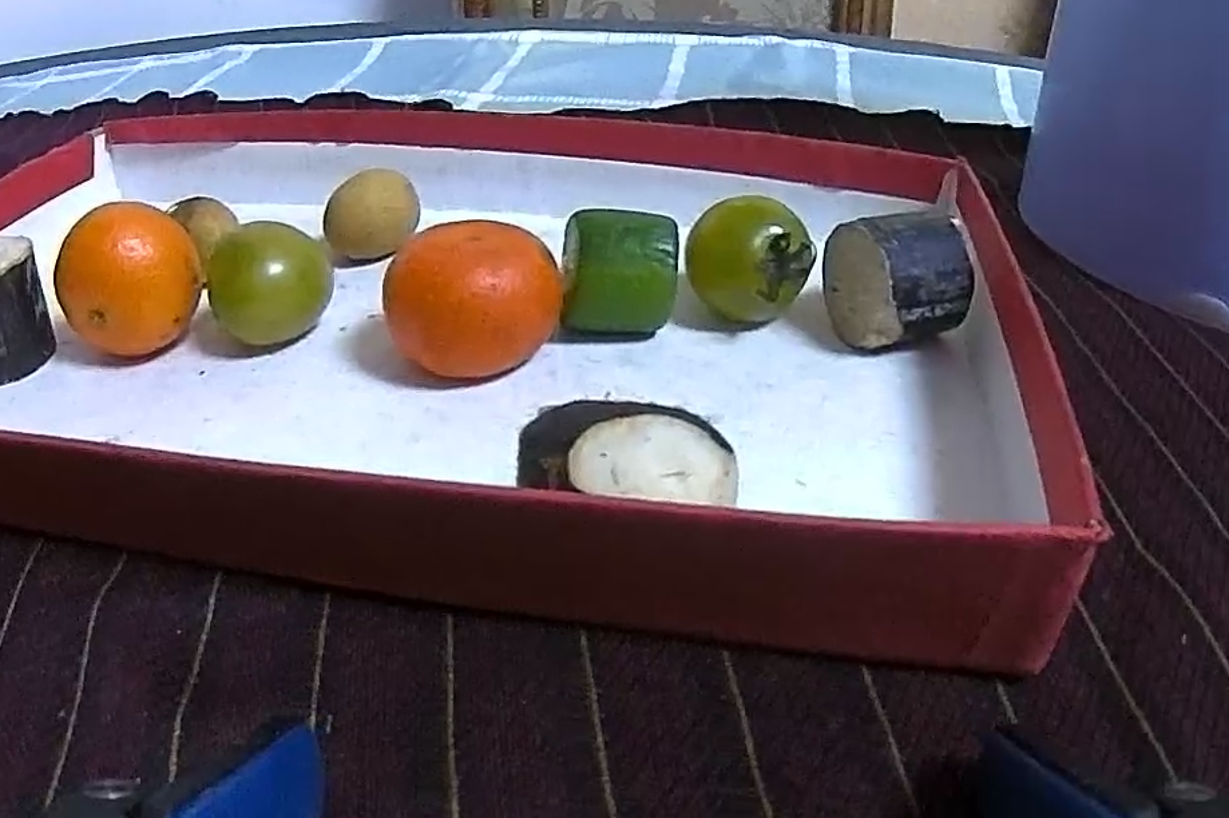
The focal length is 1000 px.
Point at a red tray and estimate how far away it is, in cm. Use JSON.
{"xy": [982, 483], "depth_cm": 20.8}
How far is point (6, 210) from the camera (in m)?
0.28
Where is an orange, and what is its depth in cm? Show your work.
Position in the image: (468, 290)
Endpoints: (383, 299), (562, 299)
Size in the image = 562 - 383 = 179 px
Actual size ≈ 4.3 cm
Depth = focal length · actual size / size in the image = 1000 · 4.3 / 179 = 24.0 cm
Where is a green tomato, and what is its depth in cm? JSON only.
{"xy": [268, 278], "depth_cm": 23.7}
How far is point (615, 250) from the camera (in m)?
0.24
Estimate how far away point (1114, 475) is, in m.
0.22
